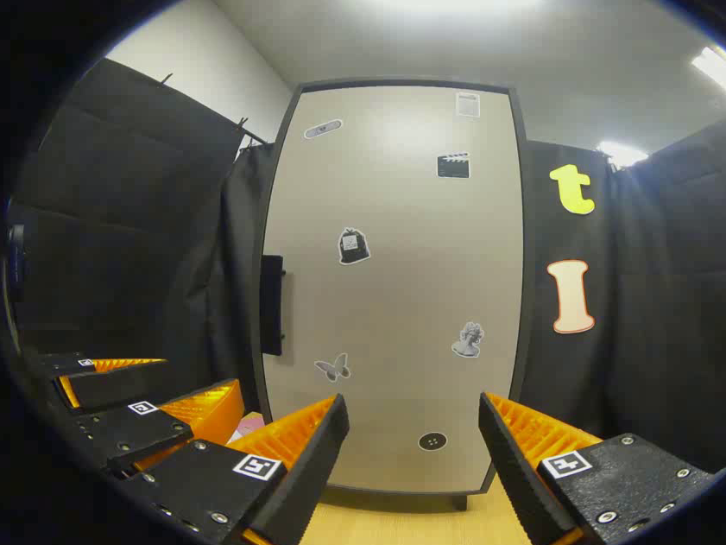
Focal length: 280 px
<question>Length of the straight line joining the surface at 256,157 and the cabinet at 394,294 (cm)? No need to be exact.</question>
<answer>133 cm</answer>
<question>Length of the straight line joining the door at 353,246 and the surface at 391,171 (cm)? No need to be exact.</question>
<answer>13 cm</answer>
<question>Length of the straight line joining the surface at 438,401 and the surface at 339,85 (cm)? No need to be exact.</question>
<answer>61 cm</answer>
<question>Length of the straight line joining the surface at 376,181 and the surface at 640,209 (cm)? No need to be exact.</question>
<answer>93 cm</answer>
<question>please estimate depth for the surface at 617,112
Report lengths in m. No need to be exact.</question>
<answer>1.29 m</answer>
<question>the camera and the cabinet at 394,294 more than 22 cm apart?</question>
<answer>yes</answer>
